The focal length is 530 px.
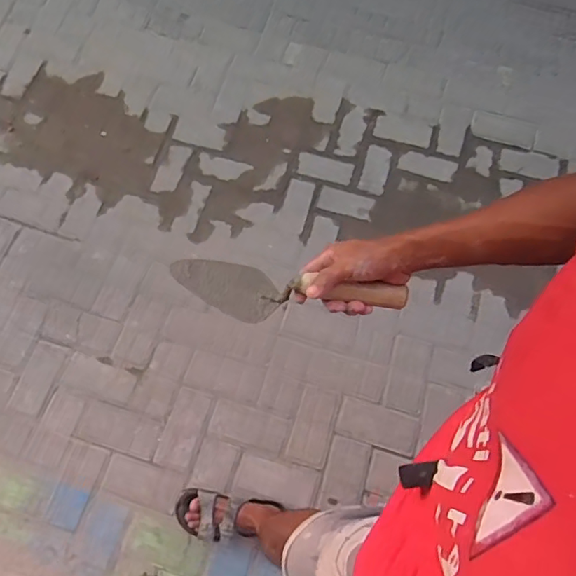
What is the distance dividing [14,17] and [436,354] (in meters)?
1.721

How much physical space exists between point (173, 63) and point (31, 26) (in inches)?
19.16

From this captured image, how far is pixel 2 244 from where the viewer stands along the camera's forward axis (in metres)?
1.520

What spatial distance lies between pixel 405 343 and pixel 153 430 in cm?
68.5

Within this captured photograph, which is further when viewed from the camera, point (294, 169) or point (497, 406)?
point (294, 169)

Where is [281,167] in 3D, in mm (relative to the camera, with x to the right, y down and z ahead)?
(-20, -367, 1633)

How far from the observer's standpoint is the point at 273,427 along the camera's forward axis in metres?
1.331

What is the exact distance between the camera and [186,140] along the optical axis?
1658mm

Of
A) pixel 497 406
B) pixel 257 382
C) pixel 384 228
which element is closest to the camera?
pixel 497 406

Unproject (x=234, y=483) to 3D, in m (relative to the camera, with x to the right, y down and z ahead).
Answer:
(-0.127, 0.463, 1.267)

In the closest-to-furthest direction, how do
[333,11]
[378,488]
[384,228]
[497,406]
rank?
[497,406]
[378,488]
[384,228]
[333,11]

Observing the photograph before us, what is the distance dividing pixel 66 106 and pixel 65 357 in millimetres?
826

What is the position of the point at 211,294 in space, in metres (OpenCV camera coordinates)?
(-0.089, 0.008, 0.620)

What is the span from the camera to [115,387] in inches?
53.72

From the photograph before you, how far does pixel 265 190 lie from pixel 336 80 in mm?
435

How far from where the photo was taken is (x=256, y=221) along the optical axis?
1566 millimetres

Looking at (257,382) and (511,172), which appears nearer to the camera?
(257,382)

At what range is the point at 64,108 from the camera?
1688 millimetres

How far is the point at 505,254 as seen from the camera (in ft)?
1.790

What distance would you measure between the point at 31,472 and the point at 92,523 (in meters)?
0.193

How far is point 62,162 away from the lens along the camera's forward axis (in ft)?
5.309

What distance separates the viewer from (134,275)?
1.499 m
